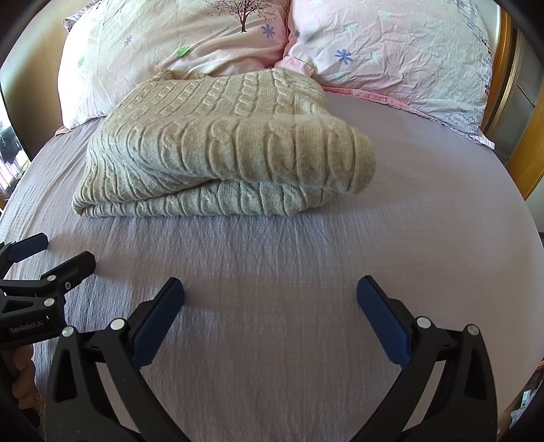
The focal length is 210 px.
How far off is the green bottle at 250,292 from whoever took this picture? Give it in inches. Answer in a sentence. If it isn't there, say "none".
none

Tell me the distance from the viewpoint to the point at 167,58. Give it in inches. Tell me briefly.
About 8.3 in.

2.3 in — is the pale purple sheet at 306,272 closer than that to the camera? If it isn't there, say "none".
no

